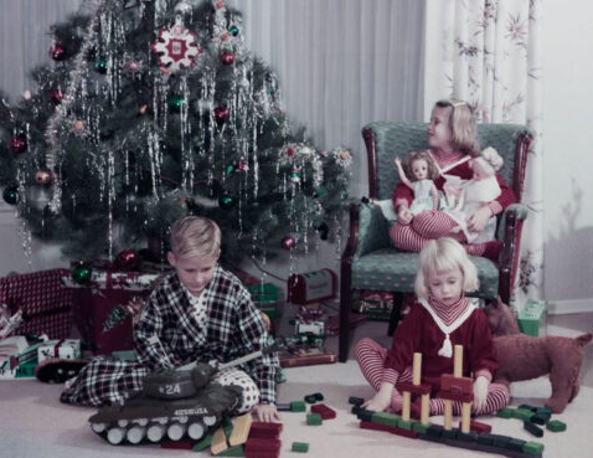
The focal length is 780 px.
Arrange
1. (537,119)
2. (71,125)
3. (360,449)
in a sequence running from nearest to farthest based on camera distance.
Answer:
(360,449), (71,125), (537,119)

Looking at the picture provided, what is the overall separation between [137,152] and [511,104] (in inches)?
83.1

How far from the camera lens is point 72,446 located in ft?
8.39

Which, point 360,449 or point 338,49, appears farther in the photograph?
point 338,49

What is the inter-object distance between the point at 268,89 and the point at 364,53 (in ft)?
3.56

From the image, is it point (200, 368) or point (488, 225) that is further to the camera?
point (488, 225)

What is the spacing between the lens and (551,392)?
121 inches

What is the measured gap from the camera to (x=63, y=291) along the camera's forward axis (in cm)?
406

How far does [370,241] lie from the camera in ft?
12.2

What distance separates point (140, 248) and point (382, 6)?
6.93ft

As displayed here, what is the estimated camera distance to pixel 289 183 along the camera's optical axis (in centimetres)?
390

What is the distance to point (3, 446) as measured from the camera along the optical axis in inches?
101

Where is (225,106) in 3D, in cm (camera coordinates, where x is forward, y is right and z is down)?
(389, -35, -61)

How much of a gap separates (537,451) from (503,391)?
463mm

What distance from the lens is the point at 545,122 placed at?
179 inches

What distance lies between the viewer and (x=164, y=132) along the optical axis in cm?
376

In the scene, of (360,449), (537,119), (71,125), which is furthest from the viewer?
(537,119)

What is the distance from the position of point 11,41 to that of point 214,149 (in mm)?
1616

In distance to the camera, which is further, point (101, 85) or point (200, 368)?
point (101, 85)

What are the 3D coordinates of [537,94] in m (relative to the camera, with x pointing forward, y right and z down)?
(4.34, 1.36, -0.76)

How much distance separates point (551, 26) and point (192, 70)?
2168mm

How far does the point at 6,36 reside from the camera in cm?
454

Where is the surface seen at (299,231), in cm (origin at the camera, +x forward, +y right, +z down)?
(395, 2, 1)
